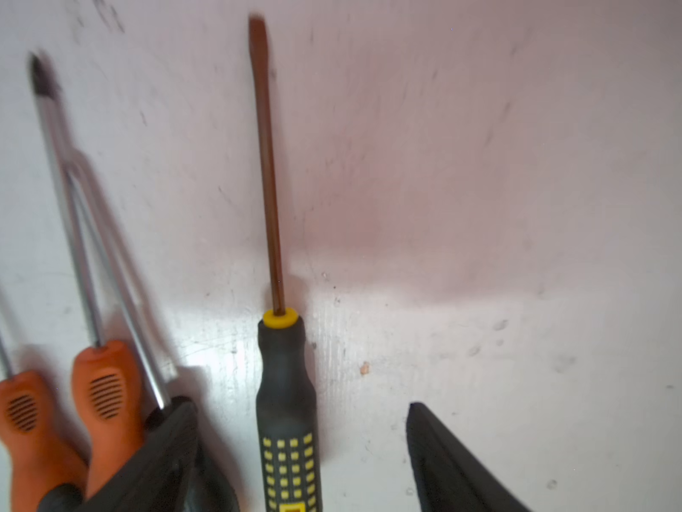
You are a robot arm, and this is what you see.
If I'm looking through this camera, how far away is the black-and-yellow screwdriver at pixel (284, 368)? Use a full sentence. -> From where the picture was taken, the black-and-yellow screwdriver at pixel (284, 368) is about 4.1 in away.
Estimate how far from the lens the spot at (370, 162) is. Use a full sentence. -> Relative to the camera, the spot at (370, 162) sits at a depth of 4.2 in.
depth of the table at pixel (530, 222)
Use a full sentence. -> As far as I can tell, the table at pixel (530, 222) is 4.8 in from the camera.
the depth at the spot at (33, 280)? Use a full sentence. -> Measured from the camera, the spot at (33, 280) is 3.8 in away.
The spot at (23, 264) and the spot at (580, 396): which of them is farther from the lens? Use a full sentence. -> Of the spot at (23, 264) and the spot at (580, 396), the one farther from the camera is the spot at (580, 396).
How distant is the black-and-yellow screwdriver at pixel (284, 368) from the table at pixel (530, 222)? Use a full sentence. -> The table at pixel (530, 222) and the black-and-yellow screwdriver at pixel (284, 368) are 4.3 in apart.
